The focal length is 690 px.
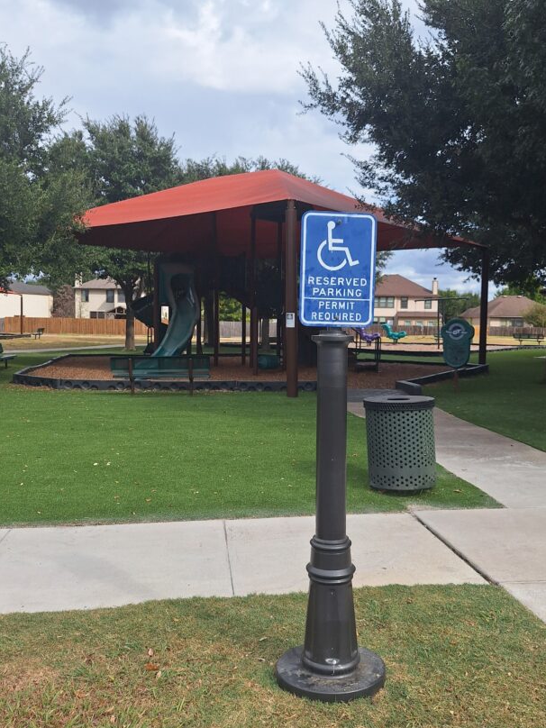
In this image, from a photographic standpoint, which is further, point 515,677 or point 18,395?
point 18,395

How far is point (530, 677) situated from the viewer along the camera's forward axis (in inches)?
130

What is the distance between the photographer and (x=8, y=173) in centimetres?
1523

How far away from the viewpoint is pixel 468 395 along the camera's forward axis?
15382mm

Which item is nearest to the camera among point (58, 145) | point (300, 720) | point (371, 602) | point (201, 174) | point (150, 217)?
point (300, 720)

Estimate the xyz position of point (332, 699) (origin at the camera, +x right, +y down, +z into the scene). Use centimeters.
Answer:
(26, 149, 312)

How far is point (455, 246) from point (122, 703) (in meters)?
18.5

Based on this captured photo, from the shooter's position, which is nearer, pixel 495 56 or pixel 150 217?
pixel 495 56

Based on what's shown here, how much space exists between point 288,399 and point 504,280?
59.9 ft

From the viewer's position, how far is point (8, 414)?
11851 mm

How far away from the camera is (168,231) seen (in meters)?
22.0

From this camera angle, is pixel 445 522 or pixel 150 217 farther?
pixel 150 217

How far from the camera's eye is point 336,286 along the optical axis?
3.13 metres

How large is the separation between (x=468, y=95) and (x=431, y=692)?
1177cm

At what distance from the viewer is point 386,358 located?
2885 centimetres

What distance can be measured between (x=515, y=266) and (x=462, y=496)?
74.9 feet

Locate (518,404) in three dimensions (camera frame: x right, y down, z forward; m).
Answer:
(4.85, 0.81, 13.61)

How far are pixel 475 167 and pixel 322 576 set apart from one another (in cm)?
1409

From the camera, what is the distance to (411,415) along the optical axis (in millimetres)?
6689

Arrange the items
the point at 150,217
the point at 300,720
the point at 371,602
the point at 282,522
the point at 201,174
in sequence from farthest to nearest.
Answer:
the point at 201,174
the point at 150,217
the point at 282,522
the point at 371,602
the point at 300,720

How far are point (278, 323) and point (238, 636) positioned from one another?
19474 mm

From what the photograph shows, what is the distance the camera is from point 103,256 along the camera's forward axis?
31.9 m

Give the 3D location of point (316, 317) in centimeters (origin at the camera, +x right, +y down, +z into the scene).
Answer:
(20, -21, 309)
